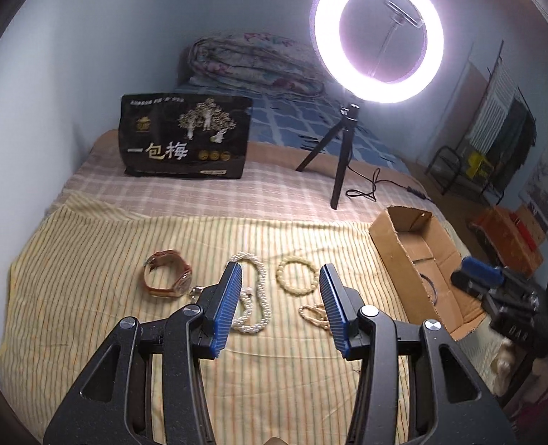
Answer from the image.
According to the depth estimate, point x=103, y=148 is 36.0 centimetres from the camera.
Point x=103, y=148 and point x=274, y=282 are 45.5 centimetres apart.
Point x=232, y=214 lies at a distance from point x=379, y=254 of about 25.9 centimetres.
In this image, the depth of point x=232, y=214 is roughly 34.1 centimetres.
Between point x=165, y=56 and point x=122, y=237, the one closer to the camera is point x=122, y=237.
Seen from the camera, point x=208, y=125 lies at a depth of 33.3 centimetres.
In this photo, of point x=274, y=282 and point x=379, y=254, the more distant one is point x=379, y=254.
